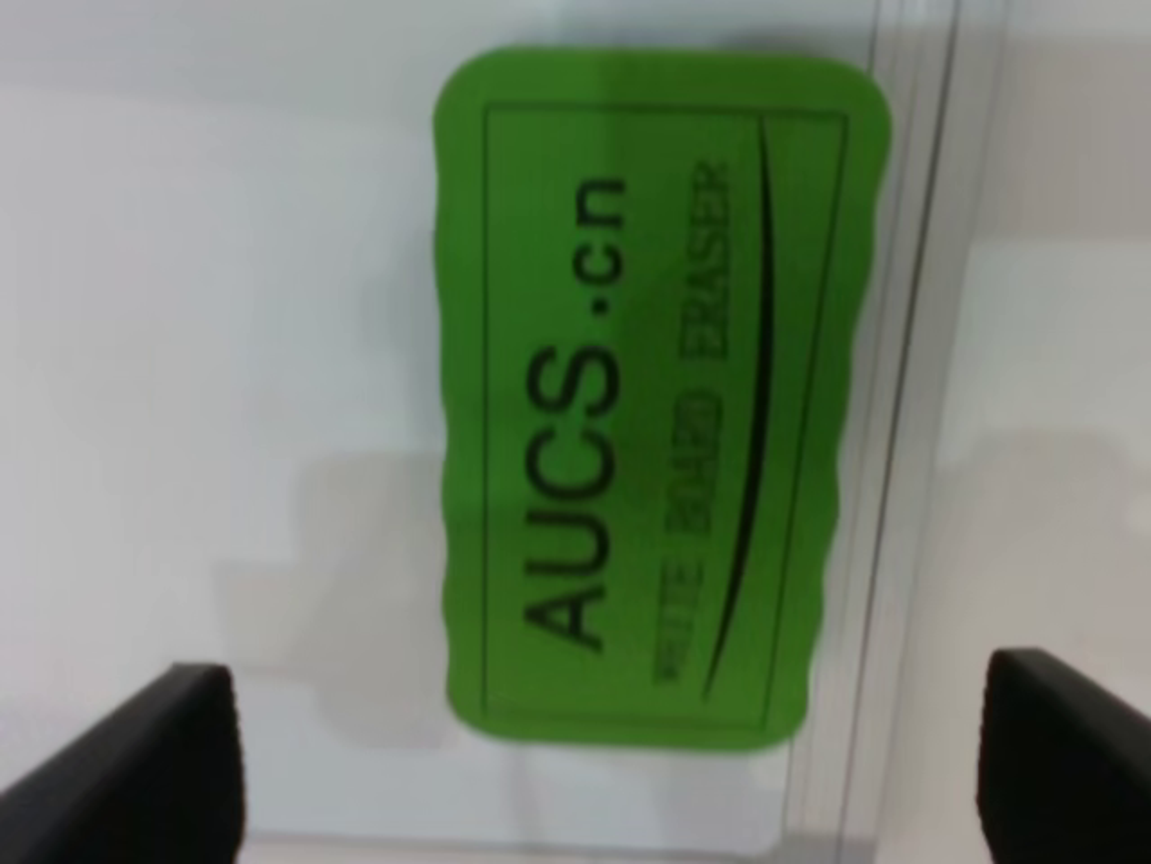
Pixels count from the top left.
(1) Is the eraser at (657, 398)'s width under 4cm?
Solution: no
(2) Need to know how long the eraser at (657, 398) is before moving on.
Solution: About 12cm, I think.
(3) How far off is the eraser at (657, 398) from whoever took this picture?
Solution: 17cm or so.
